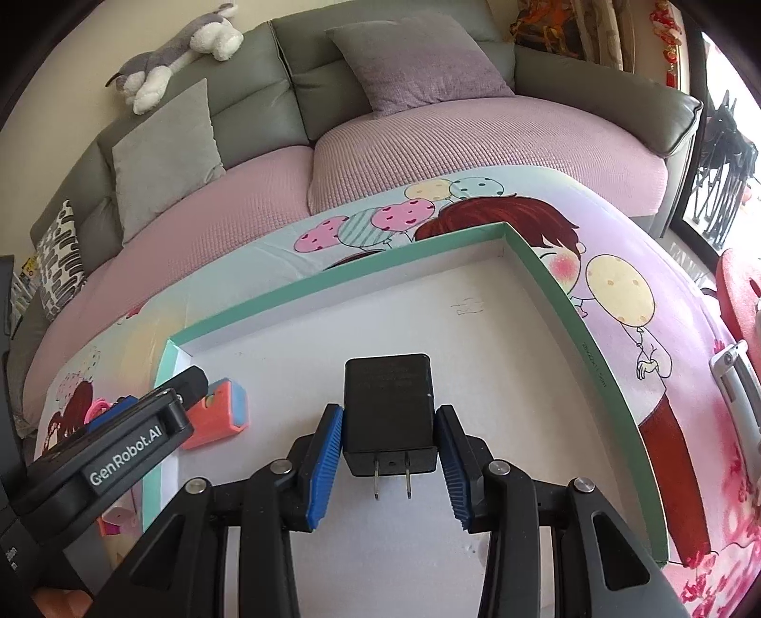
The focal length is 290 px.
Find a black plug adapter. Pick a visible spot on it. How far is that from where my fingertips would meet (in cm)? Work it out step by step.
Where the fingertips would meet: at (388, 416), depth ≈ 12.9 cm
Black plug adapter: at (386, 391), depth ≈ 12.3 cm
Forward = object depth − fingertip depth = 12.3 − 12.9 = -0.6 cm
Right of the fingertips ≈ -0.1 cm
Down from the fingertips ≈ -1.3 cm
Distance = √(forward² + right² + down²) = √((-0.6)² + (-0.1)² + (-1.3)²) = 1.4 cm
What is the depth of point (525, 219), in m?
0.218
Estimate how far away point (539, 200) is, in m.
0.233
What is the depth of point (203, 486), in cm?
6.3
